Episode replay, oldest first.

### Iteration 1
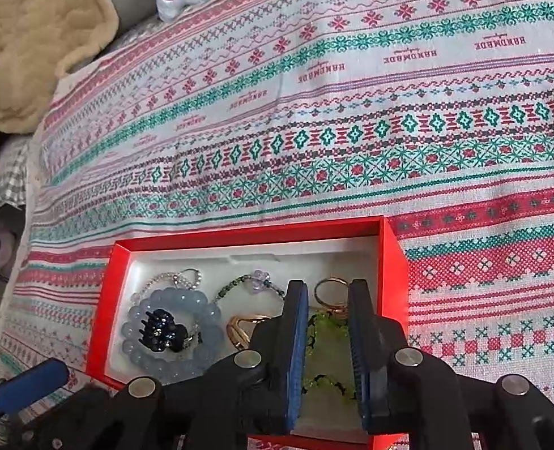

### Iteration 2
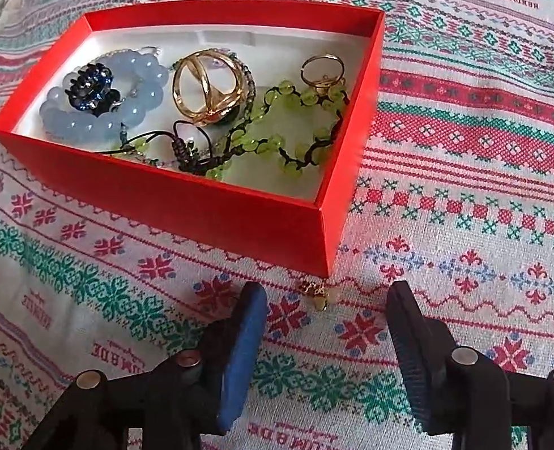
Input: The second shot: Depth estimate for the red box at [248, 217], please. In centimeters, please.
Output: The red box at [248, 217] appears at a camera distance of 10cm.
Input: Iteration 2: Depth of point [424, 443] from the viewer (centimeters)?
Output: Point [424, 443] sits 9cm from the camera.
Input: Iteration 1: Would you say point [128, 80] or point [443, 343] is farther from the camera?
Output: From the camera's viewpoint, the farther of point [128, 80] and point [443, 343] is point [128, 80].
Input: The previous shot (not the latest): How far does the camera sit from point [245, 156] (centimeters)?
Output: Looking through the camera, point [245, 156] is about 25cm away.
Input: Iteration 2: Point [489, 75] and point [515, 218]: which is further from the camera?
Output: Between point [489, 75] and point [515, 218], the object deeper in the scene is point [489, 75].
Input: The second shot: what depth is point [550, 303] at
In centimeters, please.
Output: From where the picture was taken, point [550, 303] is about 10cm away.
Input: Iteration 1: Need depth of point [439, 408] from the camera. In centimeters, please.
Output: Seen from the camera, point [439, 408] lies at a depth of 6cm.
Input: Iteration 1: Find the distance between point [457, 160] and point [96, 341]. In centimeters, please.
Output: distance from point [457, 160] to point [96, 341] is roughly 25cm
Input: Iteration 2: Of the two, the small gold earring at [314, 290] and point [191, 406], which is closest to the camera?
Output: Depth-wise, of the small gold earring at [314, 290] and point [191, 406], the nearer is point [191, 406].
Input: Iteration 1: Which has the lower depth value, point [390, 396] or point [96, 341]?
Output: Out of point [390, 396] and point [96, 341], closest to the camera is point [390, 396].
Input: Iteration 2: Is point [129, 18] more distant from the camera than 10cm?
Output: Yes.
